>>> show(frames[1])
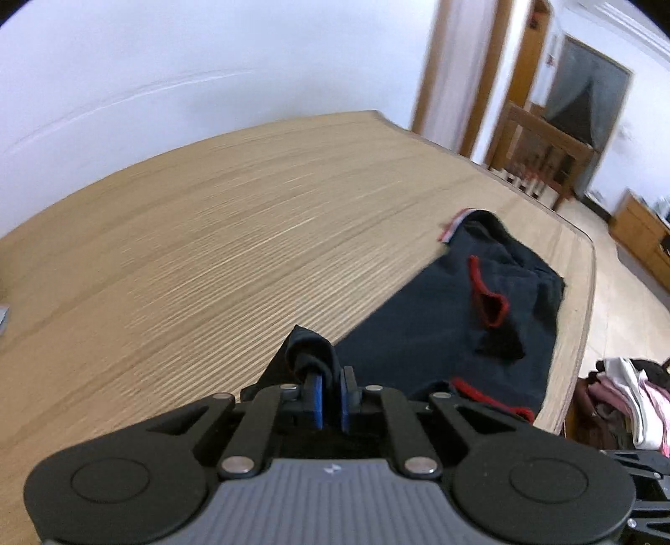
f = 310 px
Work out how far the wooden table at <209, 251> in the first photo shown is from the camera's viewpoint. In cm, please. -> 41.9 centimetres
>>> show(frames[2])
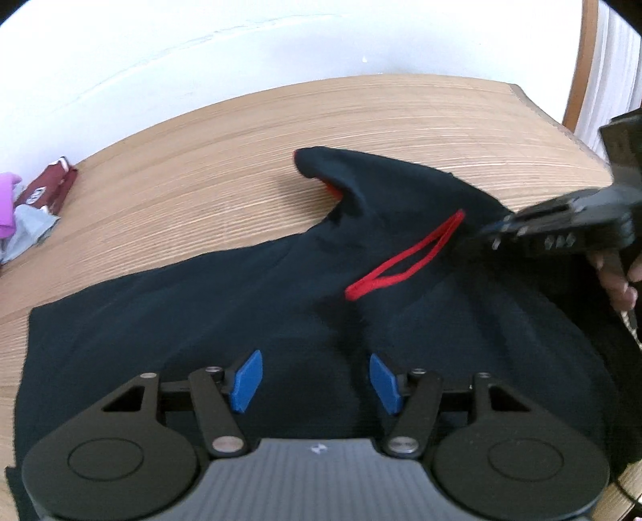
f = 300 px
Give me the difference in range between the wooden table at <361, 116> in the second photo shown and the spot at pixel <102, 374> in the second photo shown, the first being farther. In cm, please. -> 21.0 centimetres
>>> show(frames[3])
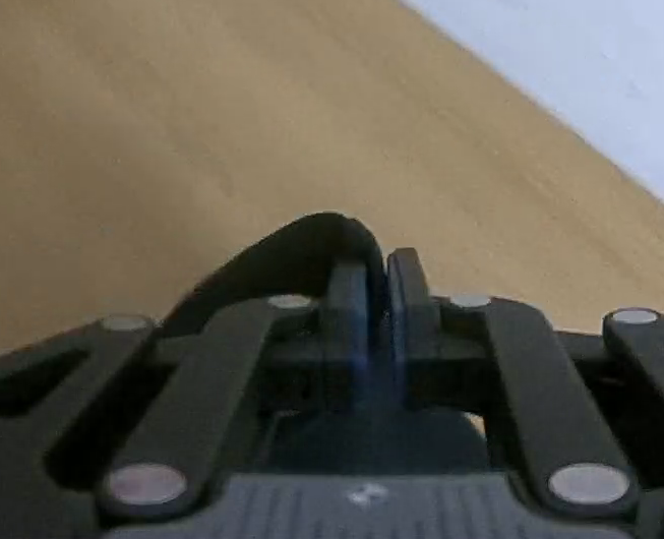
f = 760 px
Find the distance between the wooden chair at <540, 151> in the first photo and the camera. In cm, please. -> 104.0 centimetres
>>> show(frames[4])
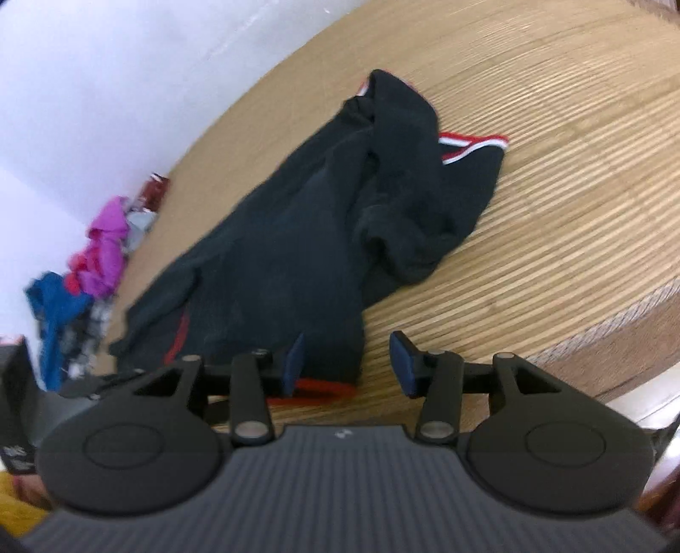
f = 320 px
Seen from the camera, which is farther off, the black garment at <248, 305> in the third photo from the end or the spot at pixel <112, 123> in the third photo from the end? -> the spot at pixel <112, 123> in the third photo from the end
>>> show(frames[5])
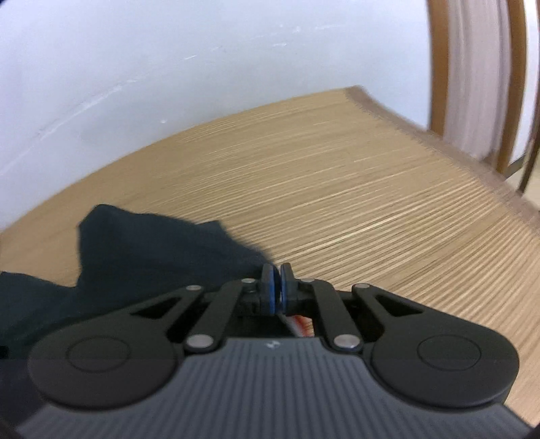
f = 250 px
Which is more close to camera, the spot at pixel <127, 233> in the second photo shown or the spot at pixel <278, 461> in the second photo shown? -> the spot at pixel <278, 461> in the second photo shown
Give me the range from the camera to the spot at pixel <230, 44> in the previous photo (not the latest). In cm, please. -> 64.1 centimetres
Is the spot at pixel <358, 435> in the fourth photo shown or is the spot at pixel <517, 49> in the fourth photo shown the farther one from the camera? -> the spot at pixel <517, 49> in the fourth photo shown
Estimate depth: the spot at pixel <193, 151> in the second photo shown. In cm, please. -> 43.0 centimetres
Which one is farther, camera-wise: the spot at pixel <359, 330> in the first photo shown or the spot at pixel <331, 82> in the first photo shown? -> the spot at pixel <331, 82> in the first photo shown
